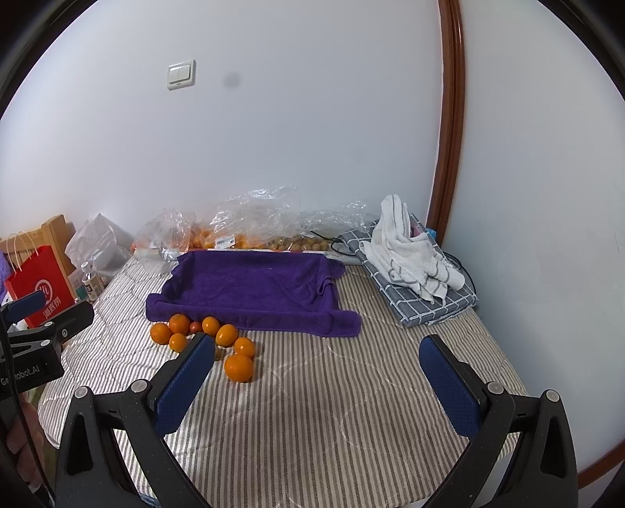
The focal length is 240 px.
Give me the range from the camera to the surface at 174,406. The camera depth at the surface at 174,406 is 6.5 centimetres.
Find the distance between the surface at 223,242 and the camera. Seen from the camera, the surface at 223,242 lies at a depth of 60.7 centimetres.
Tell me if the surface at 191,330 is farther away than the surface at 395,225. Nope
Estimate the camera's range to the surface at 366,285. The surface at 366,285 is at a depth of 53.2 centimetres.
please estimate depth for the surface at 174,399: From where the picture was taken, the surface at 174,399 is about 6.6 centimetres away.
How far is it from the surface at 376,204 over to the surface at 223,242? The segment joining the surface at 376,204 and the surface at 223,242 has a length of 42.9 centimetres.
